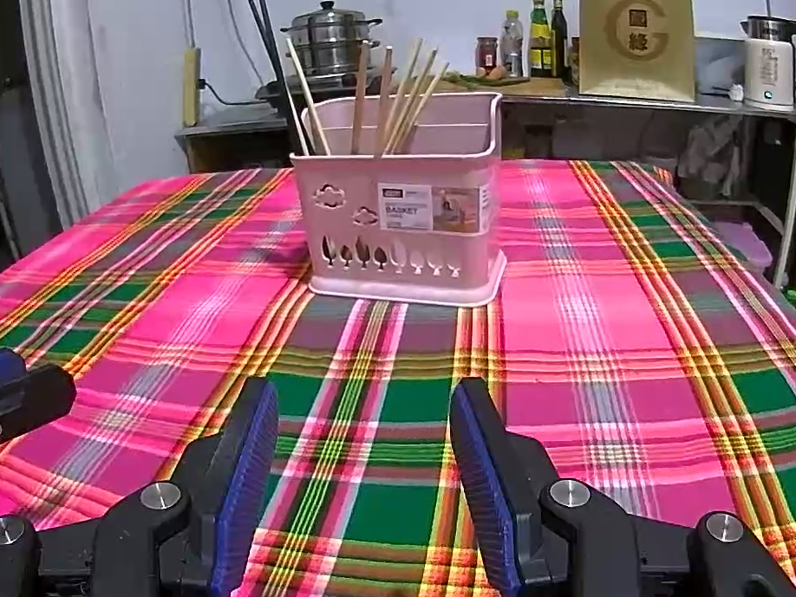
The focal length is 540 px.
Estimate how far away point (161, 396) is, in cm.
30.9
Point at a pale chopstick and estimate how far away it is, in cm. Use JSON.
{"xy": [322, 140], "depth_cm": 41.0}
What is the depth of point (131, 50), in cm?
125.6
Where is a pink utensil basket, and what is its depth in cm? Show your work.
Position in the image: (404, 227)
Endpoints: (301, 205), (497, 197)
Apparent span = sqrt((497 - 301)**2 + (205 - 197)**2) = 196 px
Actual span ~ 14.3 cm
Distance from the camera = focal length * actual span / apparent span = 540 * 14.3 / 196 = 39.4 cm
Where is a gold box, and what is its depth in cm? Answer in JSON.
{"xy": [635, 19], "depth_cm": 103.2}
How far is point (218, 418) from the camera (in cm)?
28.8
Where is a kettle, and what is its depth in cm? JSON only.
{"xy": [770, 55], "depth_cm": 93.6}
